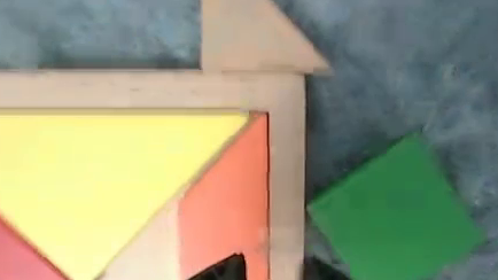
**Question:** Reading the image from its right edge, does the green square come later than the tan triangle?
**Answer:** no

**Question:** Turning the picture 90 degrees clockwise into portrait, which half would hold the green square, the bottom or top?
**Answer:** bottom

**Question:** Sweeping upward from the bottom border of the picture, would the tan triangle be reached before the green square?
**Answer:** no

